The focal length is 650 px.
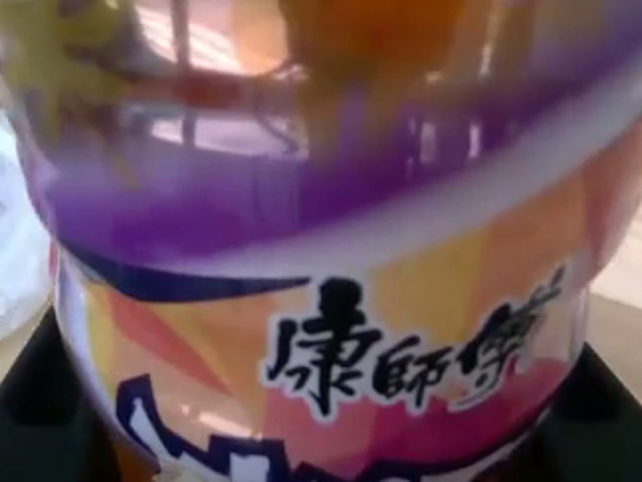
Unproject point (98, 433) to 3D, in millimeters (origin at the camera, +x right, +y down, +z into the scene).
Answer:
(-28, 24, 78)

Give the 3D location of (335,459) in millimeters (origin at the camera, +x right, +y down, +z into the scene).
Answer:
(1, 24, 70)

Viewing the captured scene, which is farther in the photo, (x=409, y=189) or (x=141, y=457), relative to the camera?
(x=141, y=457)

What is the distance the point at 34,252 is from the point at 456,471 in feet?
1.23

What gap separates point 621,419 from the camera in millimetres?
86

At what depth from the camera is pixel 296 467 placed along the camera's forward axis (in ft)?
0.23

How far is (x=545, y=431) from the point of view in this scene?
84mm

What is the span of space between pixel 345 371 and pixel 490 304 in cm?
1.5

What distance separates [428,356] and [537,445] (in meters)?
0.03

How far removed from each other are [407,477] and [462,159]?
0.04 metres

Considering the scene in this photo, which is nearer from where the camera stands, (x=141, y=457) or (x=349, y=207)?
(x=349, y=207)

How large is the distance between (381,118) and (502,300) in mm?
23

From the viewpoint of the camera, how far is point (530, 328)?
69mm

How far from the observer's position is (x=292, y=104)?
51 millimetres

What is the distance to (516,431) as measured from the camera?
79 millimetres

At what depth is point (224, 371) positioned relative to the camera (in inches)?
2.54

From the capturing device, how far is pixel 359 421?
6.7 centimetres

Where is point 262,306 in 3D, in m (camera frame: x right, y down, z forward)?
(-0.006, 0.006, 0.060)

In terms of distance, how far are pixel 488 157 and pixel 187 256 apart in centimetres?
2.7

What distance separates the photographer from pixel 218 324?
0.202 feet
